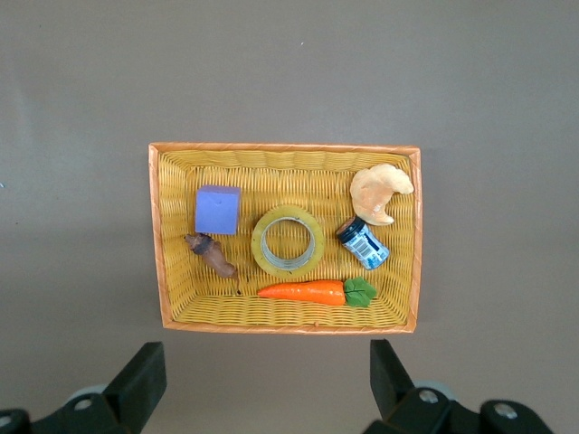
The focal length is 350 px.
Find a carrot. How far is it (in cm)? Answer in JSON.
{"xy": [318, 291], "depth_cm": 56.5}
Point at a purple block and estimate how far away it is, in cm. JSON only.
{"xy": [218, 202], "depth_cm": 51.0}
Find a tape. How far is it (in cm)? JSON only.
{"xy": [286, 268], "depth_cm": 54.8}
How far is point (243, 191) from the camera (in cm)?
56.2
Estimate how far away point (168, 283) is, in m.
0.526
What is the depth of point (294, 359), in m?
0.602
